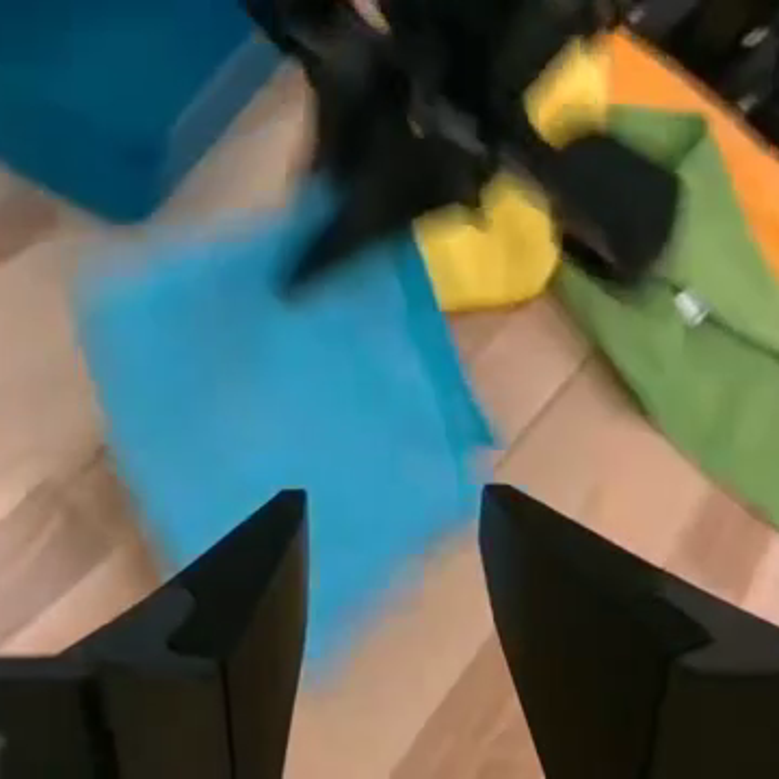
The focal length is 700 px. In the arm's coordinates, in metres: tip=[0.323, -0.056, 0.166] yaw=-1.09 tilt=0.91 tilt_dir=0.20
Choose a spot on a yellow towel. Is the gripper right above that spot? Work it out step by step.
Yellow towel: at (490, 256)
Spot straight below the gripper: (197, 674)
Error right in the picture ≈ 0.136 m
Error up in the picture ≈ 0.215 m
Picture right, in the arm's axes = (cos(yaw), sin(yaw)) = (cos(-1.09), sin(-1.09)) = (0.462, -0.887)
Picture up, in the arm's axes = (-sin(yaw), cos(yaw)) = (0.887, 0.462)
Move = error right · picture right + error up · picture up = 0.136 · (0.462, -0.887) + 0.215 · (0.887, 0.462) = (0.254, -0.021) m
New position = tip + move = (0.323, -0.056) + (0.254, -0.021) = (0.577, -0.077) m
Length of the move = √(0.254² + (-0.021)²) = 0.255 m
Lined up (within 0.02 m)? 0.255 ≥ 0.02, so no
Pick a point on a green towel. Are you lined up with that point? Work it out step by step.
Green towel: at (736, 379)
Spot straight below the gripper: (197, 674)
Error right in the picture ≈ 0.276 m
Error up in the picture ≈ 0.158 m
Picture right, in the arm's axes = (cos(yaw), sin(yaw)) = (cos(-1.09), sin(-1.09)) = (0.462, -0.887)
Picture up, in the arm's axes = (-sin(yaw), cos(yaw)) = (0.887, 0.462)
Move = error right · picture right + error up · picture up = 0.276 · (0.462, -0.887) + 0.158 · (0.887, 0.462) = (0.268, -0.172) m
New position = tip + move = (0.323, -0.056) + (0.268, -0.172) = (0.591, -0.228) m
Length of the move = √(0.268² + (-0.172)²) = 0.318 m
Lined up (within 0.02 m)? 0.318 ≥ 0.02, so no
